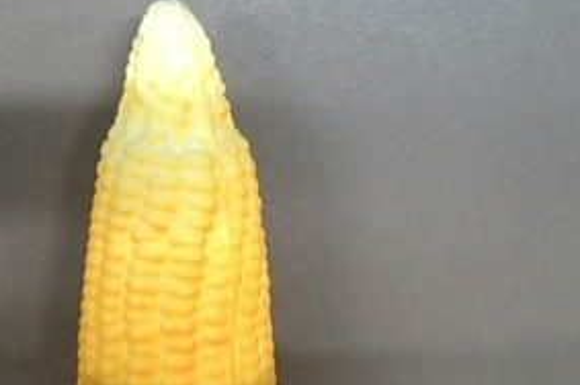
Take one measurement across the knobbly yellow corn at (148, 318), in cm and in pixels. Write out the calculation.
Real size ≈ 4.1 cm
Opposite edges: (80, 318), (269, 318)
Size in the image = 269 − 80 = 189 px
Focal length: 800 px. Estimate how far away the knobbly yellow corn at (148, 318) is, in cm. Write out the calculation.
Depth = focal length × real size ÷ size in the image = 800 × 4.1 ÷ 189 = 17.4 cm
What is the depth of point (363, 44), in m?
0.200
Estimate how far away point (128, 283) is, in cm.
16.6
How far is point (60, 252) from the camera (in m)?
0.206
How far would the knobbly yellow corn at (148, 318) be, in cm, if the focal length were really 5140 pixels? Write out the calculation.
Depth = focal length × real size ÷ size in the image = 5140 × 4.1 ÷ 189 = 111.5 cm
